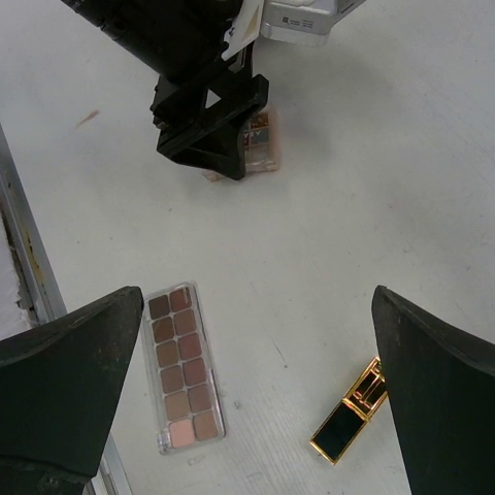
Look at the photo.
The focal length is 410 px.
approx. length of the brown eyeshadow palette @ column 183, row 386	0.13 m
